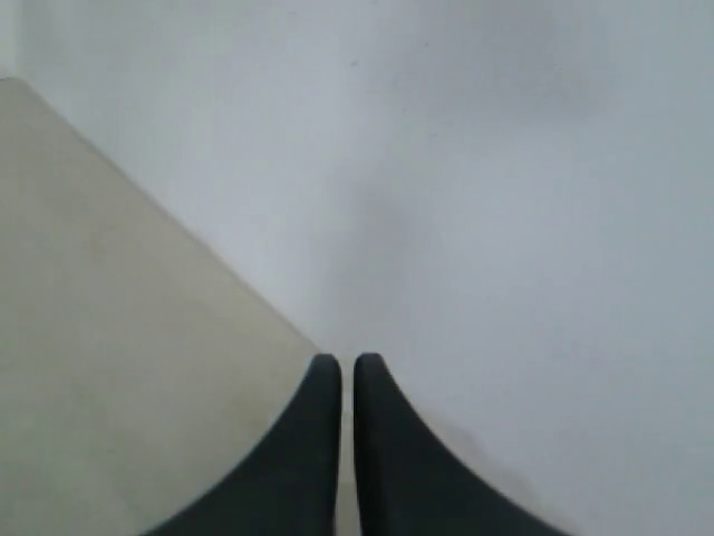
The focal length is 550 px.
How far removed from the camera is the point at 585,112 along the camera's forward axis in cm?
34.4

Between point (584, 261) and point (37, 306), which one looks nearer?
point (584, 261)

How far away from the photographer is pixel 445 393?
492 mm

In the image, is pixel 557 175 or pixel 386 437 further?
pixel 557 175

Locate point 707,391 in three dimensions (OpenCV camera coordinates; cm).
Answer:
(22.5, 9.3, 35.4)

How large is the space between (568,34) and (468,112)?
83 millimetres

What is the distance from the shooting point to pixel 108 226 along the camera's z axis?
65.7cm

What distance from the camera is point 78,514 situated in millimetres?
402

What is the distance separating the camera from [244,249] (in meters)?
0.619

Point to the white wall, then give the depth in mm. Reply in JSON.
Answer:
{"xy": [502, 169], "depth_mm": 391}

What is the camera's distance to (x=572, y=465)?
0.433 m

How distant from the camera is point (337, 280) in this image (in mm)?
537

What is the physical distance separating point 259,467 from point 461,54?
1.176 feet

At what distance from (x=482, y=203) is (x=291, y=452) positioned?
1.156 feet

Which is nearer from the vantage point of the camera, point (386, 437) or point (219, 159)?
point (386, 437)

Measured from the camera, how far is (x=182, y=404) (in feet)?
1.624

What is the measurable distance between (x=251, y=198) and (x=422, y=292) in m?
0.219

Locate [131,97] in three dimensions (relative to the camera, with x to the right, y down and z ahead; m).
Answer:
(-0.273, -0.180, 0.676)
